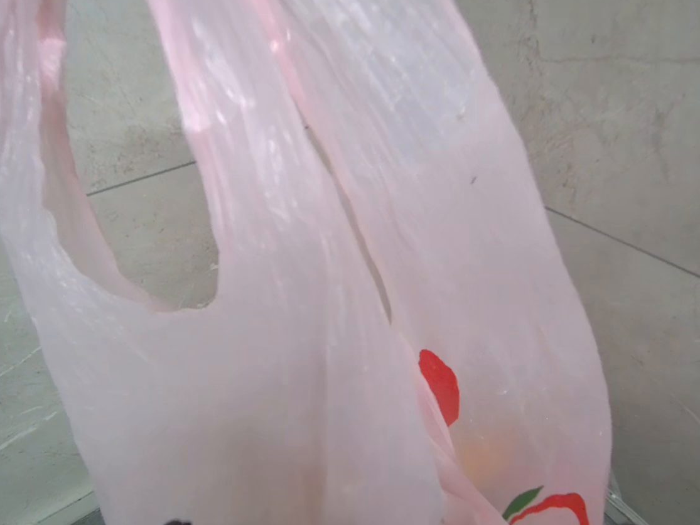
more distant of point [611, 176] / point [652, 13]	point [611, 176]
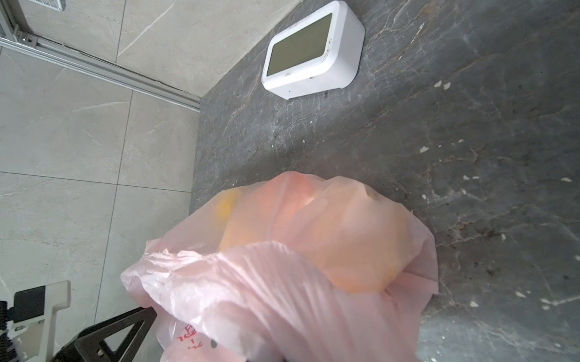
more distant of point [191, 81] / point [232, 185]	point [191, 81]
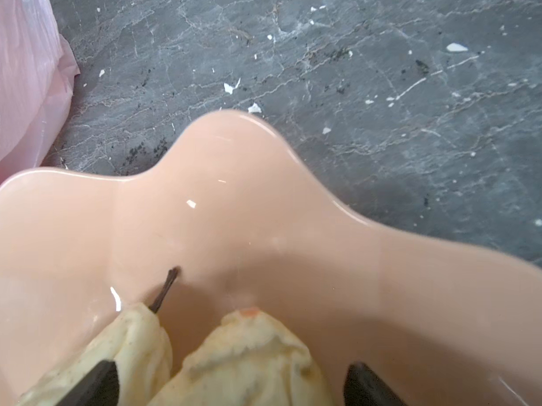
more distant of point [42, 262] / point [321, 29]	point [321, 29]
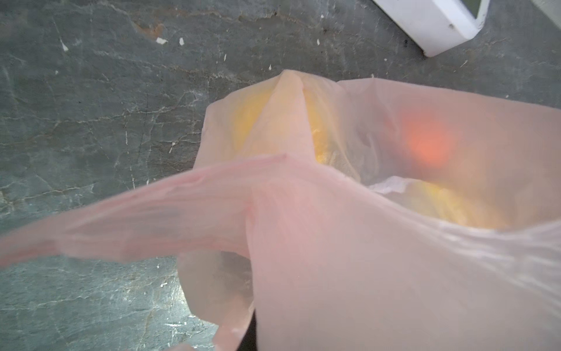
more distant of point [351, 15] / point [213, 23]	point [351, 15]
